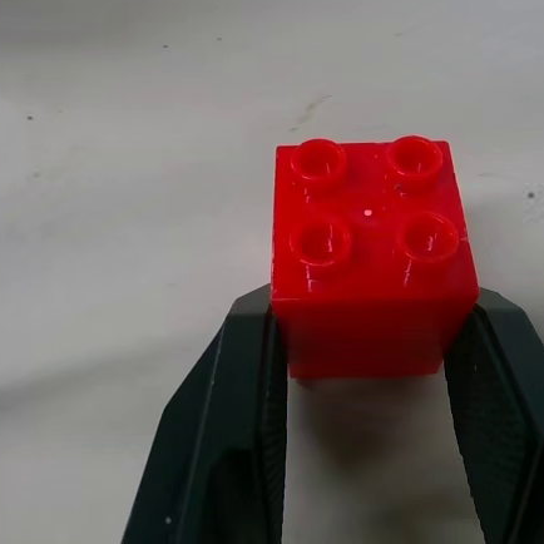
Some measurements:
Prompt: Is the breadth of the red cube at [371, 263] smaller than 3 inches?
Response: Yes.

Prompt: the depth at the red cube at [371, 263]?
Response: About 76 millimetres.

